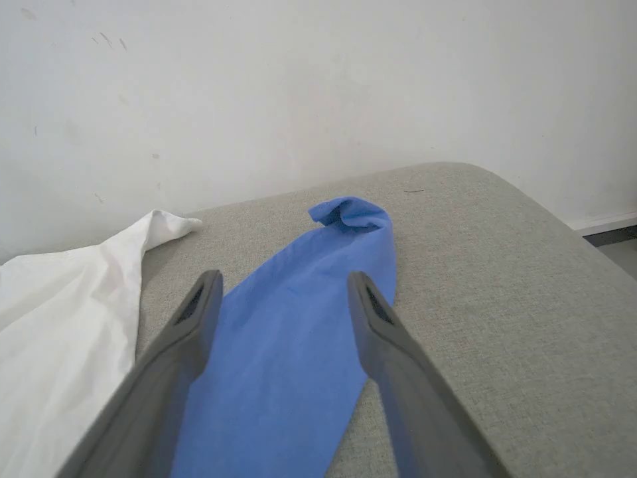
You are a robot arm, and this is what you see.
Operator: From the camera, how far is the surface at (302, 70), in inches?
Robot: Maybe 19 in.
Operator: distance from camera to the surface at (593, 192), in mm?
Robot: I'd estimate 718 mm.
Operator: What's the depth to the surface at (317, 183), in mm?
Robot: Approximately 589 mm.
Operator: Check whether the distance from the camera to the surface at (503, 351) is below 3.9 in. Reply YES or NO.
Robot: NO
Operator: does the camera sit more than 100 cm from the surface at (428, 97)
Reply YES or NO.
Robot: NO
